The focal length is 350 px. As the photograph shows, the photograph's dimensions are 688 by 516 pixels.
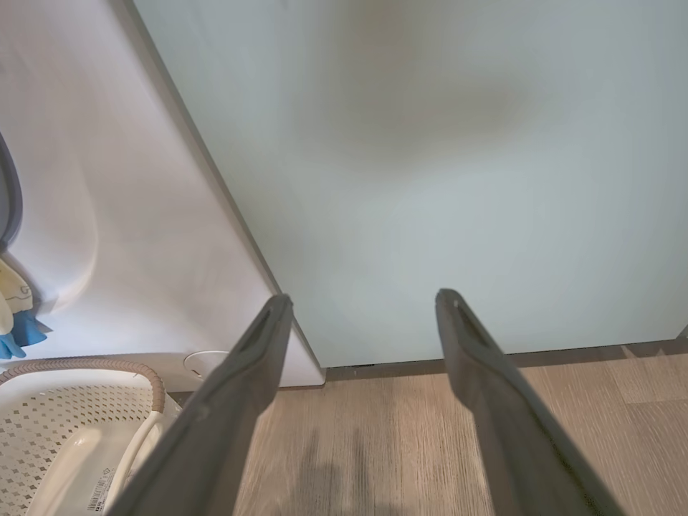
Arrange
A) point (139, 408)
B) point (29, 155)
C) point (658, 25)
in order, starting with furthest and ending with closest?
point (139, 408) → point (29, 155) → point (658, 25)

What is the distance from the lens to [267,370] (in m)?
0.085

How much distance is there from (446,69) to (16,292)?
449 mm

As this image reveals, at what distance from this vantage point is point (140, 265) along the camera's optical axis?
312mm

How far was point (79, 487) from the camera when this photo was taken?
0.483 metres

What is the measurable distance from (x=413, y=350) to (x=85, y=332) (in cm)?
37.0

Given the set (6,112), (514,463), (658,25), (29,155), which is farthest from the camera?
(29,155)

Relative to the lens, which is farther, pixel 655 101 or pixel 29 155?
pixel 29 155

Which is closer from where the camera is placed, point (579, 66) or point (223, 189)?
point (579, 66)

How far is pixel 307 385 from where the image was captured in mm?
514

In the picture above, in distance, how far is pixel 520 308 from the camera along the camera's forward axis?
0.335 m

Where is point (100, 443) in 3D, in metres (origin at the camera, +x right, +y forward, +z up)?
(-0.358, 0.524, -0.273)

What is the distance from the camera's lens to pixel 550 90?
187 millimetres

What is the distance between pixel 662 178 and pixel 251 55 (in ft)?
0.906

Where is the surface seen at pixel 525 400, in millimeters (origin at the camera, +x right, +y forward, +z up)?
(37, 67, -29)

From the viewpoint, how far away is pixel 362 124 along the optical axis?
209 millimetres

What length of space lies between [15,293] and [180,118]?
30.1 cm

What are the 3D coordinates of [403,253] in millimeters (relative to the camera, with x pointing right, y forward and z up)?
(50, 286, 3)

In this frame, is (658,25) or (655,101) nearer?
(658,25)

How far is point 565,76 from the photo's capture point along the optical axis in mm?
181

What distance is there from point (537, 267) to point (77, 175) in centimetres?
36.0

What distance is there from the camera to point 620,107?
19.0cm

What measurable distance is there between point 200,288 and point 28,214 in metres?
0.153
